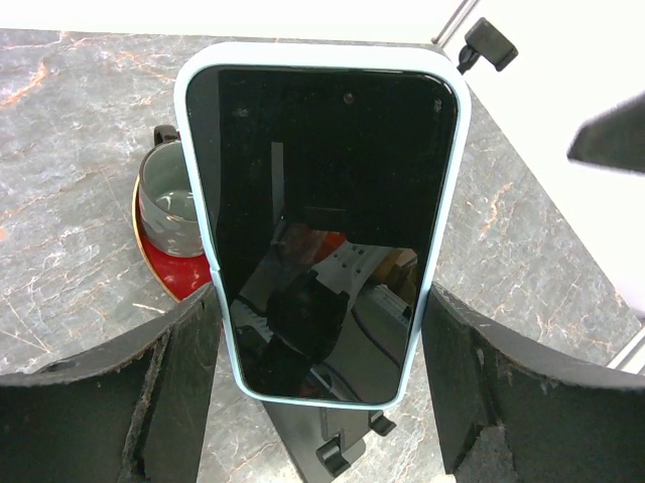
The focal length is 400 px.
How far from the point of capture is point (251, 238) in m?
0.126

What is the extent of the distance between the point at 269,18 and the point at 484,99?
0.497 meters

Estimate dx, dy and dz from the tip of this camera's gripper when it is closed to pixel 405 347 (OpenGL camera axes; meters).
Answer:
(0.031, -0.022, -0.003)

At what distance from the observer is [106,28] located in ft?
1.692

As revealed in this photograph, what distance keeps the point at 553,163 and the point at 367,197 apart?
820 mm

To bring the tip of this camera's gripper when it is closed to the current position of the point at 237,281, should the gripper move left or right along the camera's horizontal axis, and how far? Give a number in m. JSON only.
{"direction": "left", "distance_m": 0.030}

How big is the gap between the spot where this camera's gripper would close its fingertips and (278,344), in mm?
29

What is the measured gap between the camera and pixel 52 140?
413mm

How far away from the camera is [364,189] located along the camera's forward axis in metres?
0.113

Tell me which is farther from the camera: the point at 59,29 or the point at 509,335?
the point at 59,29

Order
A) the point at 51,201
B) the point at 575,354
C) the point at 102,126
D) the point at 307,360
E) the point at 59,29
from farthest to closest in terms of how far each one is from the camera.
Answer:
the point at 575,354
the point at 59,29
the point at 102,126
the point at 51,201
the point at 307,360

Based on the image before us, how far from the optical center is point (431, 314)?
0.130 metres

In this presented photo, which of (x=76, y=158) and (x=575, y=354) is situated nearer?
(x=76, y=158)

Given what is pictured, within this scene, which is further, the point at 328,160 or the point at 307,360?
the point at 307,360

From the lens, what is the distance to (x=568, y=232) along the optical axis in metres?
0.743

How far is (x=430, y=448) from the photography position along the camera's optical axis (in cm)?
42.8

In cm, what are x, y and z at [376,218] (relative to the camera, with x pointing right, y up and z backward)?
(1.4, 0.7, -11.8)

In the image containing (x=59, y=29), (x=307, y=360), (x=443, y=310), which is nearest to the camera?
(x=443, y=310)

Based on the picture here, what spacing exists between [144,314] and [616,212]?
80.1cm

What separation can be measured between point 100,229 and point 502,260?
1.827 feet

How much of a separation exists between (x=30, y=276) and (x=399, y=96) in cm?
38.5

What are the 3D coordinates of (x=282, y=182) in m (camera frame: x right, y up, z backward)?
(-0.013, 0.017, -0.113)

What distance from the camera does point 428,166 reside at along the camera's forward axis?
106mm

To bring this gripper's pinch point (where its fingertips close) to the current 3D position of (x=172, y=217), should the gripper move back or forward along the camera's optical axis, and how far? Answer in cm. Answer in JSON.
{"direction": "forward", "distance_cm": 18.6}

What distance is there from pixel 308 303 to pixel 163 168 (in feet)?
0.942

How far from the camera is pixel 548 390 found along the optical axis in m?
0.062

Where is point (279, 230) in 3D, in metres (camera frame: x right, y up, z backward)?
(-0.015, 0.004, -0.123)
